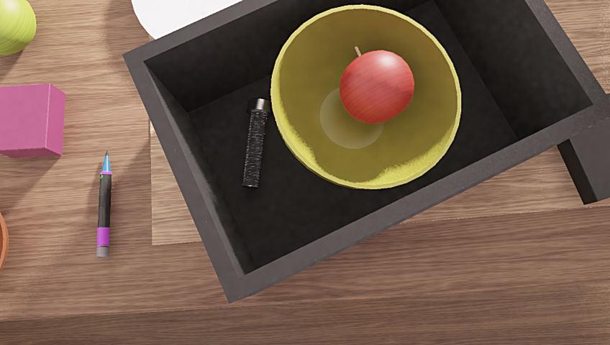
### The bowl at (325, 114) is how far from the point at (541, 190)? [centimetres] Just the number.
21.7

### Depth to the pen at (104, 209), please. [centimetres] Just the number.
43.9

### Range to the point at (541, 190)? [centimetres] Just the number.
43.7

### depth of the box at (32, 121)
[centimetres] Just the number.
44.0

### The bowl at (325, 114) — depth? [centimetres] Just the number.
40.3

